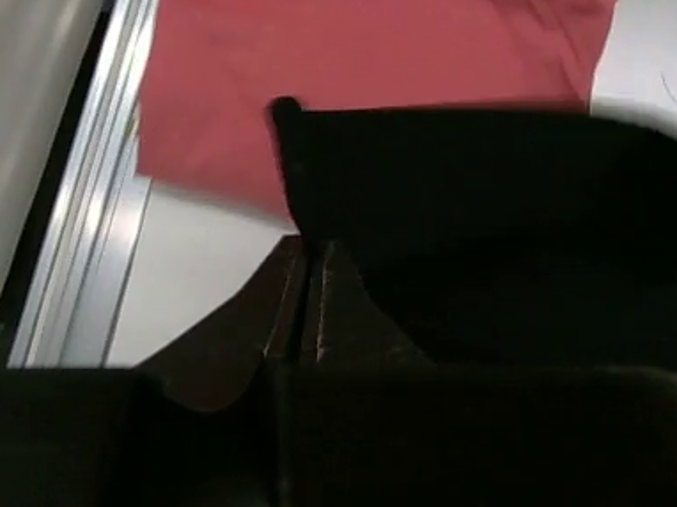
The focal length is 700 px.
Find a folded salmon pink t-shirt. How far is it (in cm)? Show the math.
Pixel: (369, 11)
Edges: (155, 30), (594, 69)
Apparent size = √((594 − 155)² + (69 − 30)²) = 441 px
Physical size ≈ 25.1 cm
Depth = focal length × physical size / apparent size = 700 × 25.1 / 441 = 39.8 cm
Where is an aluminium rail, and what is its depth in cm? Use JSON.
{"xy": [105, 153], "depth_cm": 49.0}
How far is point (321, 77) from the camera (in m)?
0.389
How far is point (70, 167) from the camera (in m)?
0.502
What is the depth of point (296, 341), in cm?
9.0
